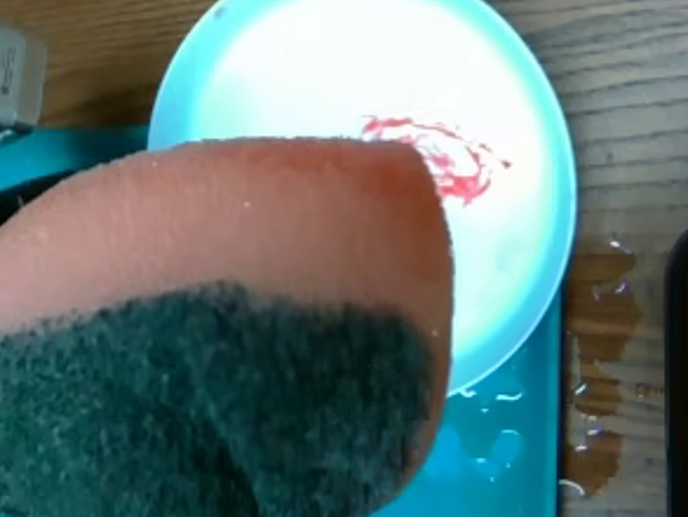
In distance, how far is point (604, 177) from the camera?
315 mm

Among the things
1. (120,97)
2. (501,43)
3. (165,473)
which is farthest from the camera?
(120,97)

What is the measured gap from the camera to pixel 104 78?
39.1 cm

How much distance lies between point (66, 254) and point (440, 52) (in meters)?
0.262

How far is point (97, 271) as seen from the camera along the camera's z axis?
73 millimetres

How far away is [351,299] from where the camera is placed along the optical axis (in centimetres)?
7.5

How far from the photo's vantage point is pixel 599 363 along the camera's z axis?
32.0cm

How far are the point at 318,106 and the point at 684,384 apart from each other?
181 millimetres

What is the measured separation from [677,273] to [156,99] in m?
0.245

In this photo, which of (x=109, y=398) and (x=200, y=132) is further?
(x=200, y=132)

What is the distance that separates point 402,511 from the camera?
1.147ft

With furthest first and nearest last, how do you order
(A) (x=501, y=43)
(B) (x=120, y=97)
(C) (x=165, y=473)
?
(B) (x=120, y=97)
(A) (x=501, y=43)
(C) (x=165, y=473)

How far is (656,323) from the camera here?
0.312 meters

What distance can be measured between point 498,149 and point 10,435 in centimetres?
26.7

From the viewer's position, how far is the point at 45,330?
0.229ft

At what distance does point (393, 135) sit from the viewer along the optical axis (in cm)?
32.5

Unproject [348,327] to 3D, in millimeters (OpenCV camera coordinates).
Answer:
(0, 7, 74)

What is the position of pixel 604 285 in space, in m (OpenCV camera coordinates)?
(0.102, 0.010, 0.317)

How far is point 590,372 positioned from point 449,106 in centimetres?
12.1

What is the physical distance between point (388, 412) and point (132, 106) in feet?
1.130

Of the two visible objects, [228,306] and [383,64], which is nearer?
[228,306]

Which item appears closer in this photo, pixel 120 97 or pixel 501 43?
pixel 501 43

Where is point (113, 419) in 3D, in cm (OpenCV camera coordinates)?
(-2.1, 1.5, 6.8)
